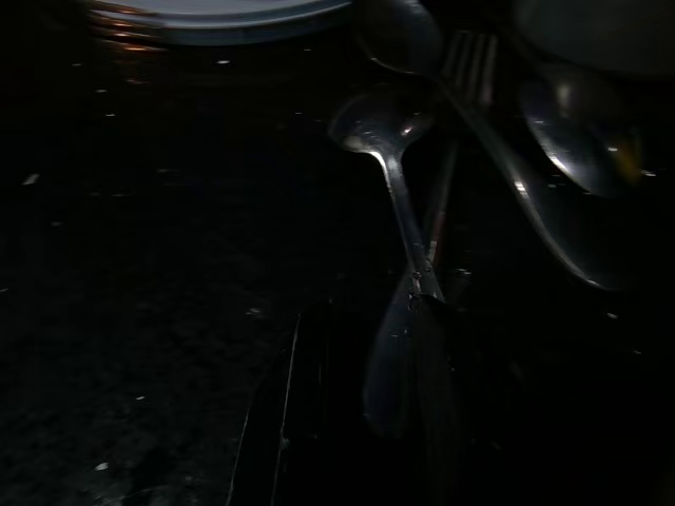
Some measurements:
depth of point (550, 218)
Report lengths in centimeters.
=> 13.0 centimeters
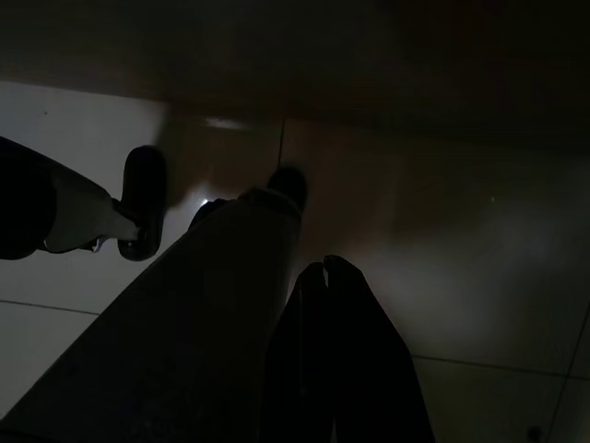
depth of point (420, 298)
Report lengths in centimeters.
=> 62.6 centimeters
